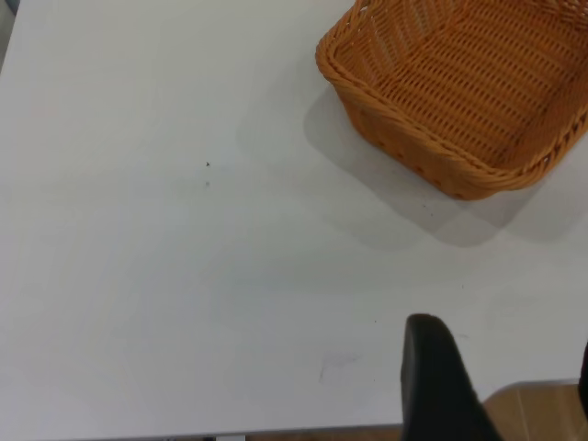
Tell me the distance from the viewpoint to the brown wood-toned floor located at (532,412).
40.4 centimetres.
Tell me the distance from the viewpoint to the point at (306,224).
47.8 centimetres.
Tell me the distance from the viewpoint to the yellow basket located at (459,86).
52.2 centimetres.
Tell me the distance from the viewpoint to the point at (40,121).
53.7 centimetres.
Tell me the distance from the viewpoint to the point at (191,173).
50.6 centimetres.
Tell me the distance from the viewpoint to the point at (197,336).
43.8 centimetres.
